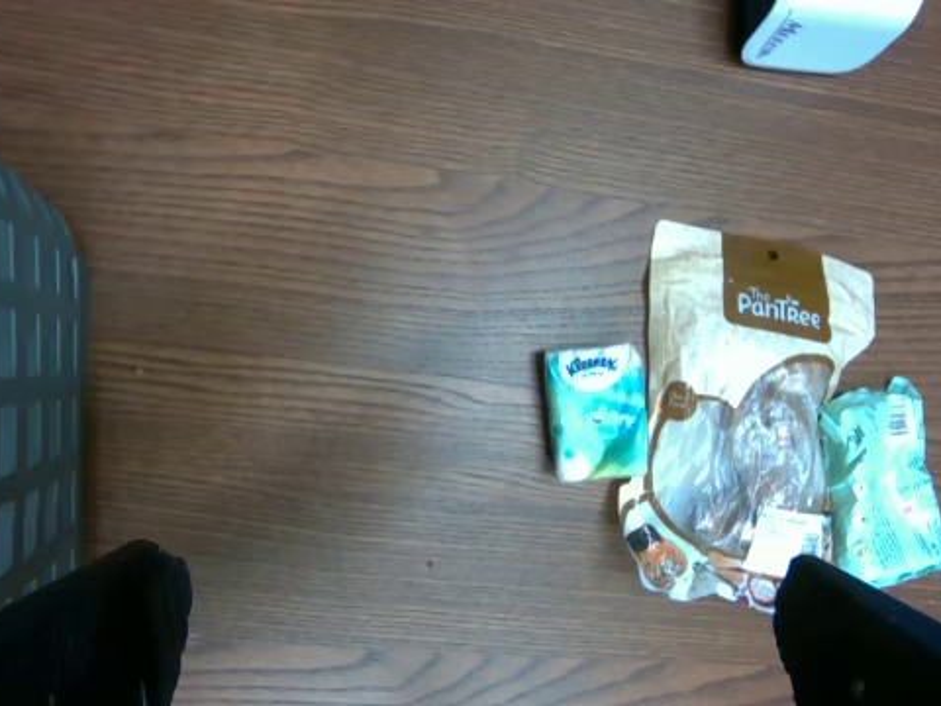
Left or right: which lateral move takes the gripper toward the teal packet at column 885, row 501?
Right
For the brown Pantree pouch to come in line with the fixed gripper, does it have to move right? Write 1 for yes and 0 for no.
0
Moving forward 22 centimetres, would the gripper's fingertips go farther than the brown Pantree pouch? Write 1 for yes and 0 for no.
0
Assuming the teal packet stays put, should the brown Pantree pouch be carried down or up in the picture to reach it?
Down
